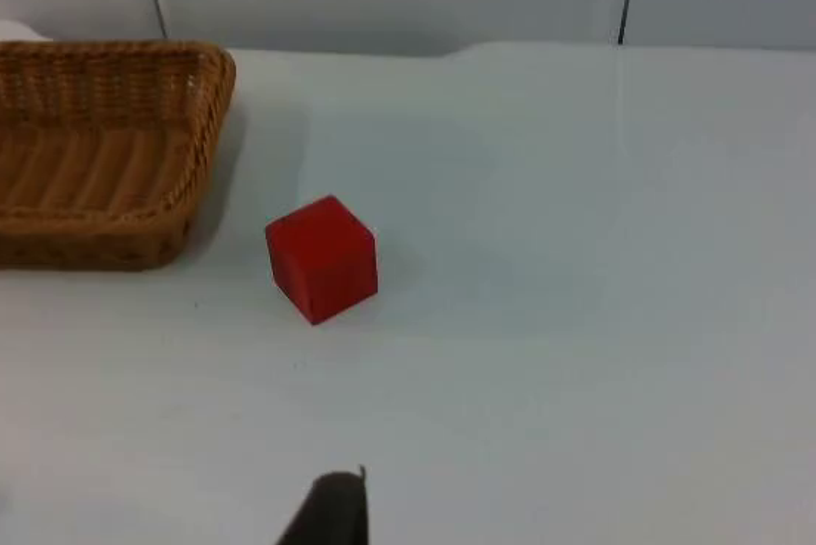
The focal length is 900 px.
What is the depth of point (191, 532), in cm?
45.4
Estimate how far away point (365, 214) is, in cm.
61.9
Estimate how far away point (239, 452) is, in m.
0.49
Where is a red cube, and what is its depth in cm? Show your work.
Position in the image: (322, 259)
Opposite edges: (299, 209), (349, 308)
Apparent span = sqrt((349 - 299)^2 + (308 - 209)^2) = 111 px
True span: about 6.8 cm
Distance from the camera = focal length * true span / apparent span = 900 * 6.8 / 111 = 55.1 cm
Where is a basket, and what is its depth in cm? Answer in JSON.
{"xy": [75, 225], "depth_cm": 52.6}
